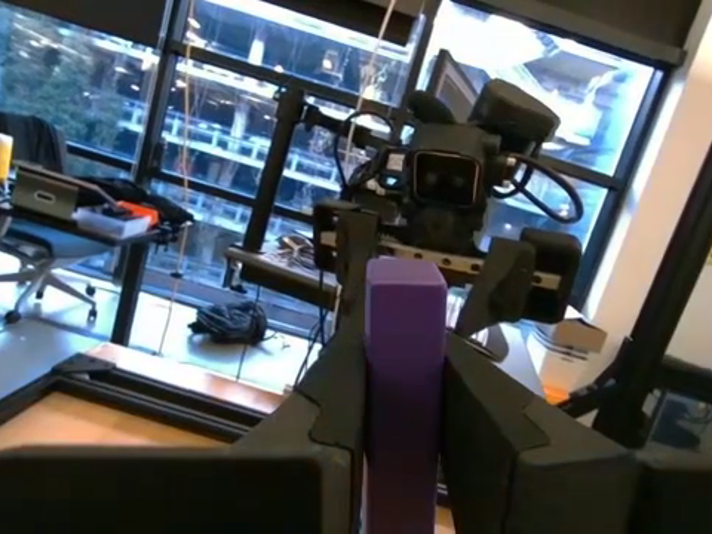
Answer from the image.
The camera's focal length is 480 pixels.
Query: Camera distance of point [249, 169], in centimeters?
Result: Maybe 337.9 centimeters.
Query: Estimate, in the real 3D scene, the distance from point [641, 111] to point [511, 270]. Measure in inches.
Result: About 142.8 inches apart.
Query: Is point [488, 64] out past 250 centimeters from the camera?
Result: Yes
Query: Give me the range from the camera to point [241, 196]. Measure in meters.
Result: Maybe 3.408 meters.
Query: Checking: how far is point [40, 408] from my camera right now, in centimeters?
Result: The depth is 59.5 centimeters.
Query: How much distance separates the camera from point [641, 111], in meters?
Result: I'd estimate 3.243 meters.
